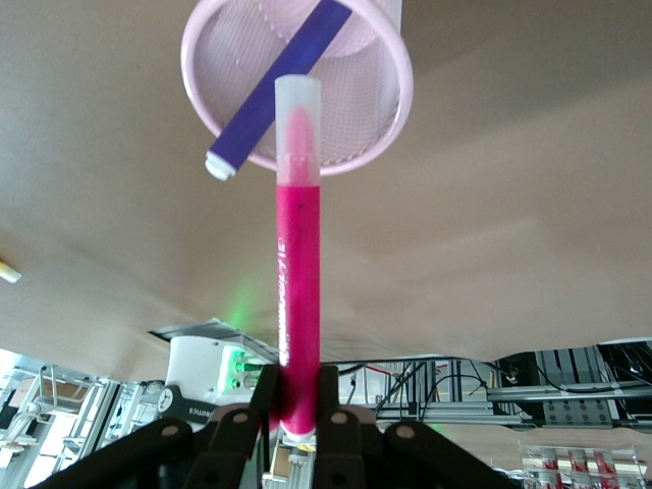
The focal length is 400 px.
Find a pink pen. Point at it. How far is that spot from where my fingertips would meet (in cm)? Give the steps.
Where the fingertips would meet: at (302, 389), depth ≈ 16.4 cm
Pink pen: at (297, 91), depth ≈ 12.6 cm
Forward = object depth - fingertip depth = 12.6 - 16.4 = -3.8 cm
Right of the fingertips ≈ 0.1 cm
Down from the fingertips ≈ -11.0 cm
Straight-line distance = √(forward² + right² + down²) = √((-3.8)² + 0.1² + (-11.0)²) = 11.6 cm
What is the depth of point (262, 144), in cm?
18.2
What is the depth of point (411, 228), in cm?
37.5
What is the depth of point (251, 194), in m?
0.359
